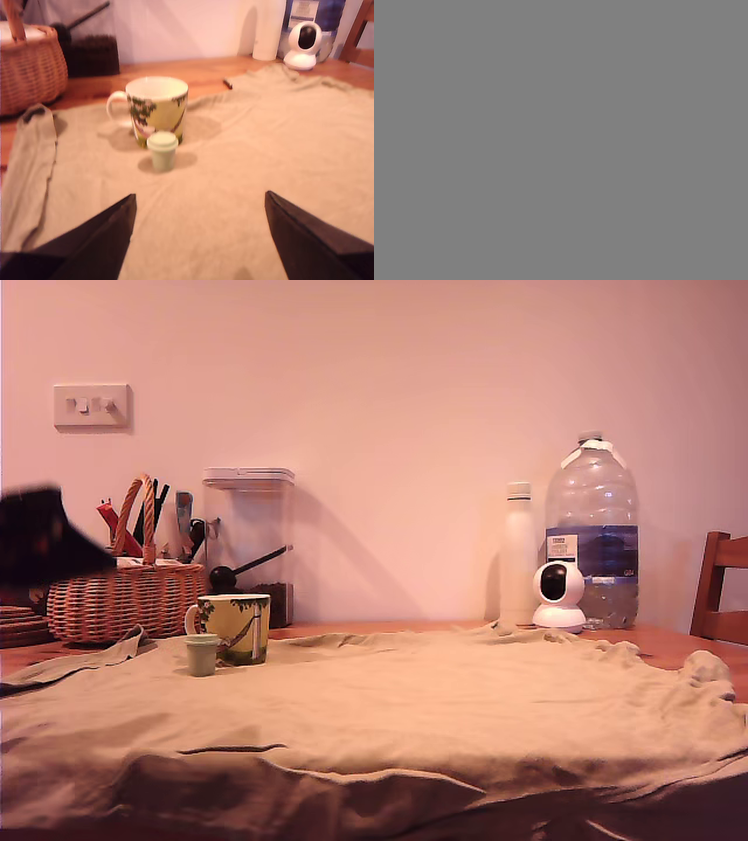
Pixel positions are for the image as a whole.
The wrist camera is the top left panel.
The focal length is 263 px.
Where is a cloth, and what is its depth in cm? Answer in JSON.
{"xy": [280, 157], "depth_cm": 34.9}
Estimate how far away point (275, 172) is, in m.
0.32
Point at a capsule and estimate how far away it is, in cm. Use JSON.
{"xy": [162, 150], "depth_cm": 29.5}
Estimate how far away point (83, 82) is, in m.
0.59
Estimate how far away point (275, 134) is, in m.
0.40
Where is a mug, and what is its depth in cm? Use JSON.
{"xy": [156, 108], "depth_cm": 32.0}
